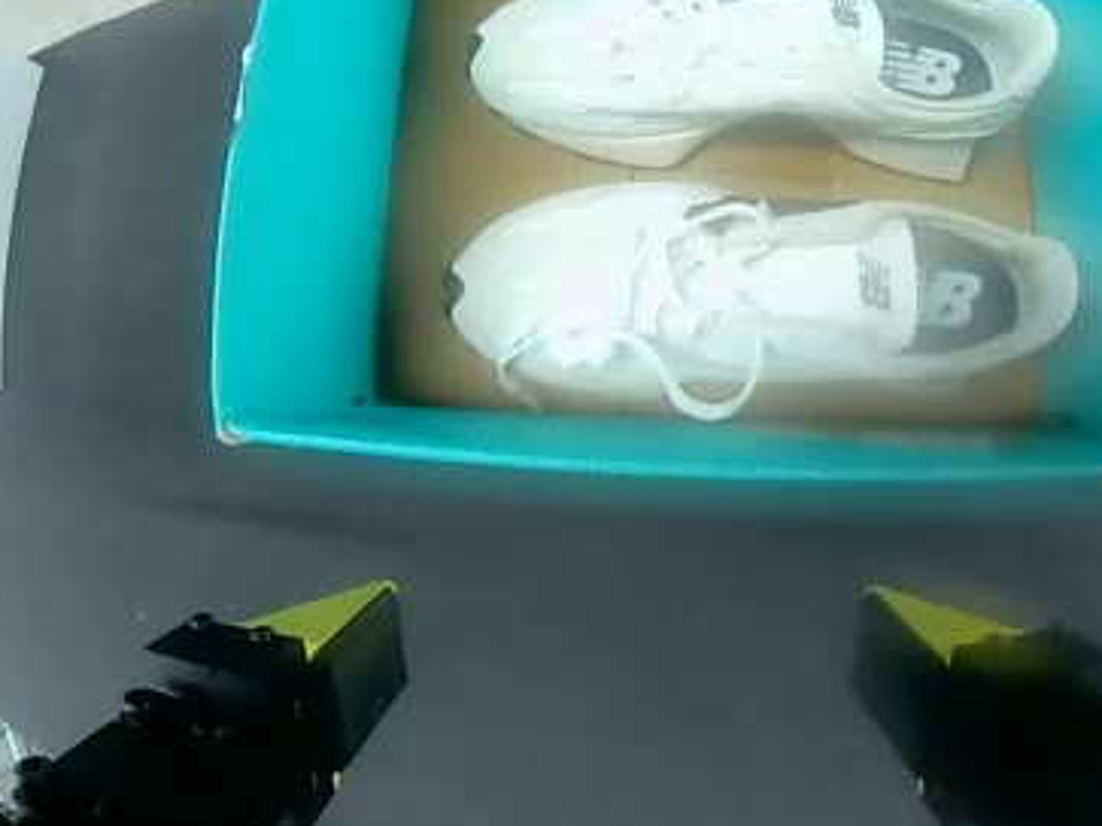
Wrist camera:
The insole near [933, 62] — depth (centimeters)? approx. 29.1 centimeters
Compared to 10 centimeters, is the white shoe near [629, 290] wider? no
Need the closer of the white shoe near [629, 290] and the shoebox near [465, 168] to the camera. the white shoe
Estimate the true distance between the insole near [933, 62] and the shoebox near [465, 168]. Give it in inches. approx. 10.4 inches
